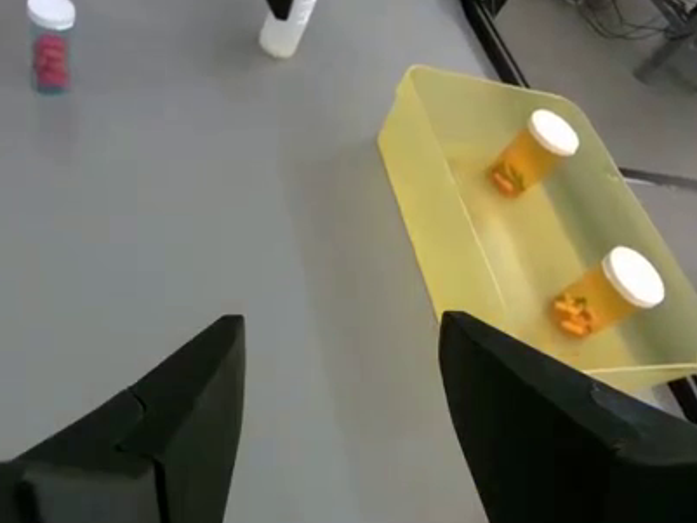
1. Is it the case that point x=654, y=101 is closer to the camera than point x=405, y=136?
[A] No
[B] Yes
A
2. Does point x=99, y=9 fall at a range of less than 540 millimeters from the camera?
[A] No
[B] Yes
B
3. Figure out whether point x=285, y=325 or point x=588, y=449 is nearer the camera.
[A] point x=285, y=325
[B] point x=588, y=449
B
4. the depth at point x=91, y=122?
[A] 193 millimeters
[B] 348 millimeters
B
